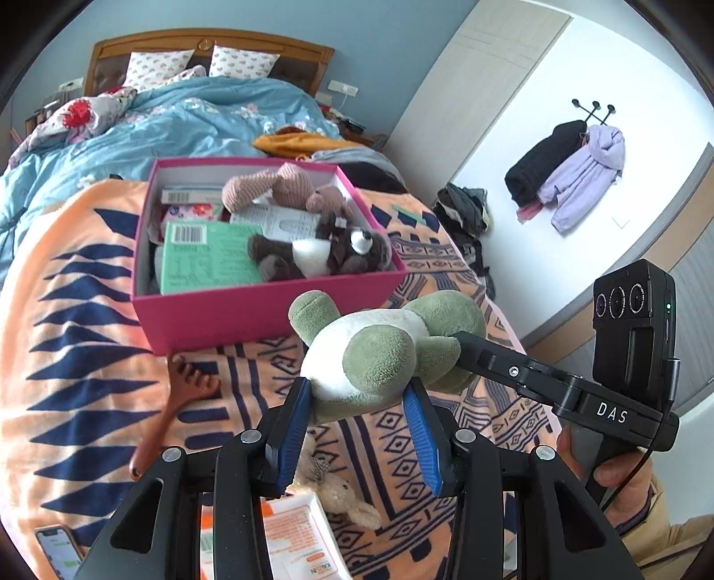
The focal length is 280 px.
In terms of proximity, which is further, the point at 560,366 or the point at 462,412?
the point at 560,366

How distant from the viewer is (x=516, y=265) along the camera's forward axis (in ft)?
4.780

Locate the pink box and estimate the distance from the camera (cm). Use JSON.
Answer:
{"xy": [250, 312], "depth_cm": 25.2}

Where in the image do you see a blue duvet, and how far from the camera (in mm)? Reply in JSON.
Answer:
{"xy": [156, 130], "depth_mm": 542}

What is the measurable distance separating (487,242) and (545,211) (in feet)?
1.515

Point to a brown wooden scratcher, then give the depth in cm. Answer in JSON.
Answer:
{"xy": [174, 402], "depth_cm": 22.0}

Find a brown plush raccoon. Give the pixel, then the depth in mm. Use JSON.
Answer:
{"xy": [321, 254], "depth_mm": 271}

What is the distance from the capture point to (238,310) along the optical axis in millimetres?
241

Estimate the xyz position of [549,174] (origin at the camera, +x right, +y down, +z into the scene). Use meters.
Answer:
(0.994, -0.730, 1.039)

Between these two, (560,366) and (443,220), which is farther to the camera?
(443,220)

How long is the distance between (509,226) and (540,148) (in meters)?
0.543

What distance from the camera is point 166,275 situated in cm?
19.1

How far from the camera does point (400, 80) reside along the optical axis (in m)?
1.649

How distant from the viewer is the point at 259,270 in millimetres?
232

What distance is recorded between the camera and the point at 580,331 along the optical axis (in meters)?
1.146

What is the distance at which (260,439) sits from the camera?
76 millimetres

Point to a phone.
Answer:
(58,553)

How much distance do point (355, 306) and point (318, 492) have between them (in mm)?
217

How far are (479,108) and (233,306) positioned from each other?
80.72 inches

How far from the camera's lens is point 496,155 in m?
1.400

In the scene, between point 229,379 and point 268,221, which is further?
point 268,221

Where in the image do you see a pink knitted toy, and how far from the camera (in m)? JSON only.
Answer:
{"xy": [277, 188], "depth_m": 0.294}

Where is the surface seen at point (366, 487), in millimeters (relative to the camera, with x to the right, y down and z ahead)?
(8, 194, 265)
